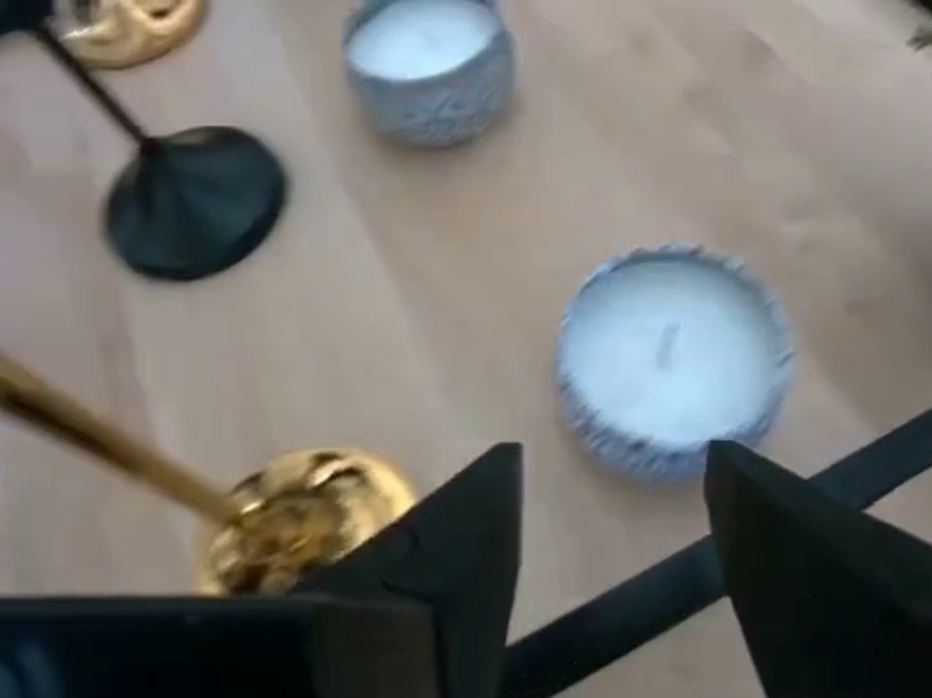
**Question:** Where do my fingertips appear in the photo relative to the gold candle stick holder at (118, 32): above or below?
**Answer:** Below.

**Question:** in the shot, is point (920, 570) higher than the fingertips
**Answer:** No.

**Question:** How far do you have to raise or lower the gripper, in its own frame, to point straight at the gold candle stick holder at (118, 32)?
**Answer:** Up by 3.7 inches.

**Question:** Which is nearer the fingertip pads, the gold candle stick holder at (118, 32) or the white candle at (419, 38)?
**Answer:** The white candle.

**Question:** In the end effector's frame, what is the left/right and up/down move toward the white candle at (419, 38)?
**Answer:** Left by 2.3 inches / up by 3.3 inches.

